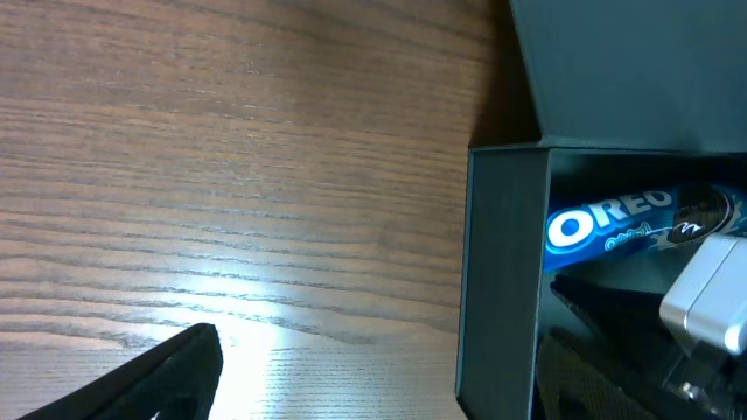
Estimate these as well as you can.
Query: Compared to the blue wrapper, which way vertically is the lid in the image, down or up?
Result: up
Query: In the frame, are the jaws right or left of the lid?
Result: left
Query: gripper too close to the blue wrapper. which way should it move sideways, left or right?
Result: left
